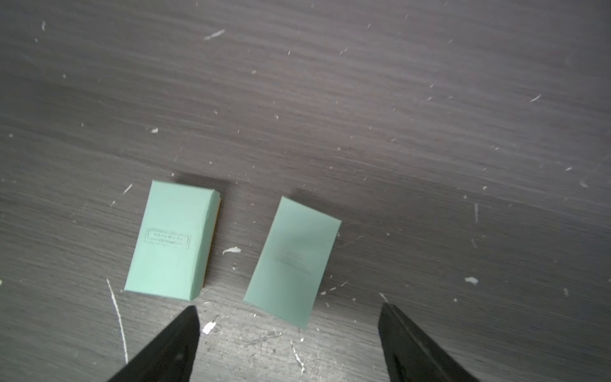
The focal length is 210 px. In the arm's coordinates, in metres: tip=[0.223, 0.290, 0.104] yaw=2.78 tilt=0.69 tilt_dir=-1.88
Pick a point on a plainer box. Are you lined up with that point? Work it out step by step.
Plainer box: pixel (293, 257)
Where the gripper would land if lowered vertically: (300, 288)
Gap right in the picture ≈ -0.006 m
Gap up in the picture ≈ 0.020 m
Picture right, in the arm's axes = (cos(yaw), sin(yaw)) = (cos(2.78), sin(2.78)) = (-0.935, 0.354)
Picture up, in the arm's axes = (-sin(yaw), cos(yaw)) = (-0.354, -0.935)
Move = gap right × picture right + gap up × picture up = -0.006 × (-0.935, 0.354) + 0.020 × (-0.354, -0.935) = (-0.001, -0.021) m
Goal = tip + move = (0.223, 0.290) + (-0.001, -0.021) = (0.222, 0.269) m
Length of the move = √((-0.001)² + (-0.021)²) = 0.021 m
Lined up (within 0.02 m)? 0.021 ≥ 0.02, so no
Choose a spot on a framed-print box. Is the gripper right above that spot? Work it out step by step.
Framed-print box: pixel (171, 239)
Where the gripper would land if lowered vertically: (300, 288)
Gap right in the picture ≈ -0.099 m
Gap up in the picture ≈ 0.032 m
Picture right, in the arm's axes = (cos(yaw), sin(yaw)) = (cos(2.78), sin(2.78)) = (-0.935, 0.354)
Picture up, in the arm's axes = (-sin(yaw), cos(yaw)) = (-0.354, -0.935)
Move = gap right × picture right + gap up × picture up = -0.099 × (-0.935, 0.354) + 0.032 × (-0.354, -0.935) = (0.081, -0.065) m
Goal = tip + move = (0.223, 0.290) + (0.081, -0.065) = (0.304, 0.225) m
Length of the move = √(0.081² + (-0.065)²) = 0.104 m
Lined up (within 0.02 m)? 0.104 ≥ 0.02, so no
